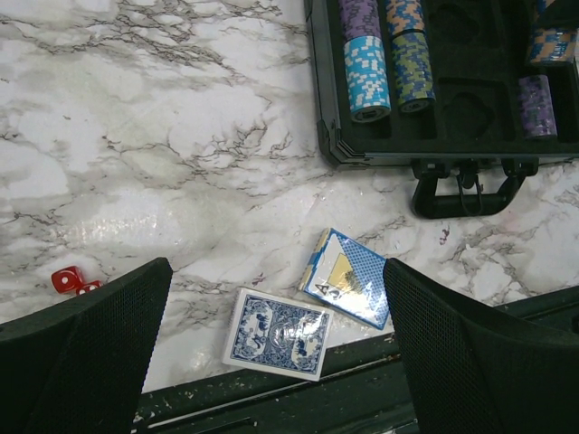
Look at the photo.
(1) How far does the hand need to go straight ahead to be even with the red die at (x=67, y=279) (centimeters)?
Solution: It's 5.8 cm.
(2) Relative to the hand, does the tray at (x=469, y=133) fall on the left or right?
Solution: Looks like right.
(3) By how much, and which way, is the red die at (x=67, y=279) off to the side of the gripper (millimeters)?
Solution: My estimate is 167 mm left.
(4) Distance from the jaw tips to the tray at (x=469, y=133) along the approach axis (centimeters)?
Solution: I'd say 24.1 cm.
